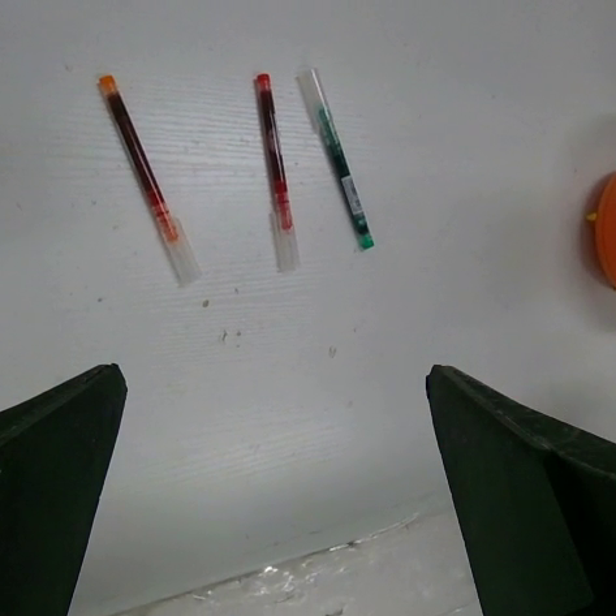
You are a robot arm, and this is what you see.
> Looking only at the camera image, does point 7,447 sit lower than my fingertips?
yes
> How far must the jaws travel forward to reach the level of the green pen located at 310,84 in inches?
about 11.8in
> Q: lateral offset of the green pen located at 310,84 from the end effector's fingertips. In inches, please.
right 0.7in
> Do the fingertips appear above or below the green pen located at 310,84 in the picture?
below
